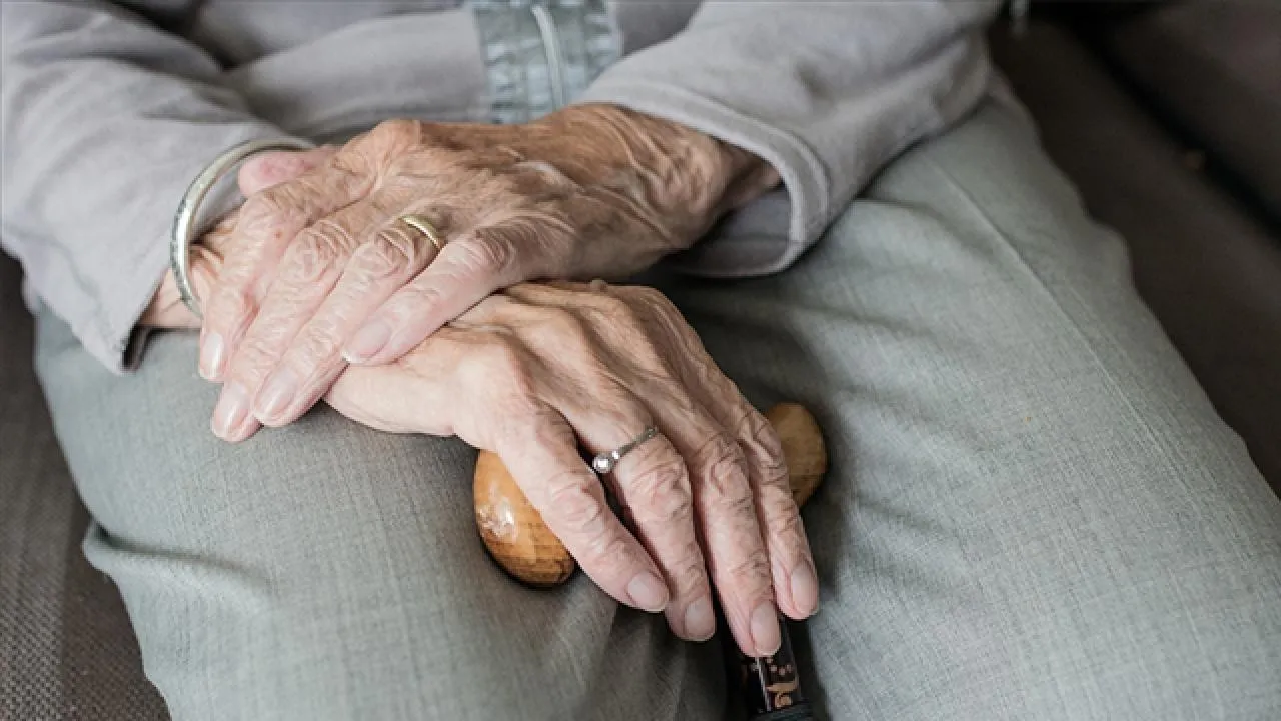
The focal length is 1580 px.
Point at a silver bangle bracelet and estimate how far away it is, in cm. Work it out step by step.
Pixel: (197, 199)
Endpoints: (173, 278), (254, 140)
Apparent size = √((254 − 173)² + (278 − 140)²) = 160 px
Physical size ≈ 5.1 cm
Depth = focal length × physical size ÷ apparent size = 1580 × 5.1 ÷ 160 = 50.4 cm
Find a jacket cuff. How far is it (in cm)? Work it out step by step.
Pixel: (759, 219)
Endpoints: (607, 76), (802, 250)
Apparent size = √((802 − 607)² + (250 − 76)²) = 261 px
Physical size ≈ 9.2 cm
Depth = focal length × physical size ÷ apparent size = 1580 × 9.2 ÷ 261 = 55.7 cm
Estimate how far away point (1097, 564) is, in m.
0.462
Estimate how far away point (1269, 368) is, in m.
0.591
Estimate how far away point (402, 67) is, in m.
0.586
